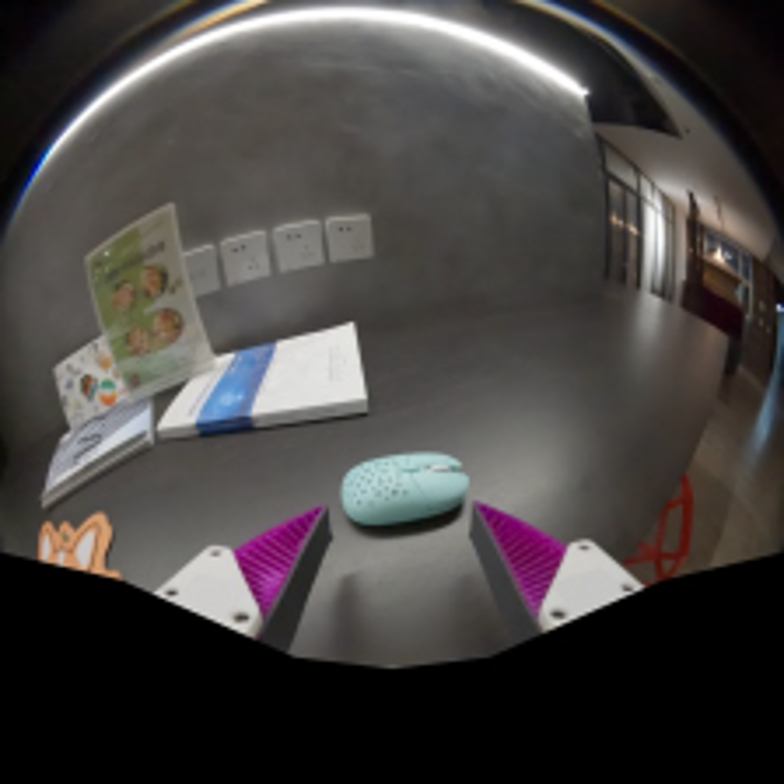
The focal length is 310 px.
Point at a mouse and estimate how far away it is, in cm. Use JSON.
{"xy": [397, 488], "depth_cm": 22.0}
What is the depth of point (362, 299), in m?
0.606
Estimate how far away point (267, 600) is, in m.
0.074
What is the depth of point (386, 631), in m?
0.150
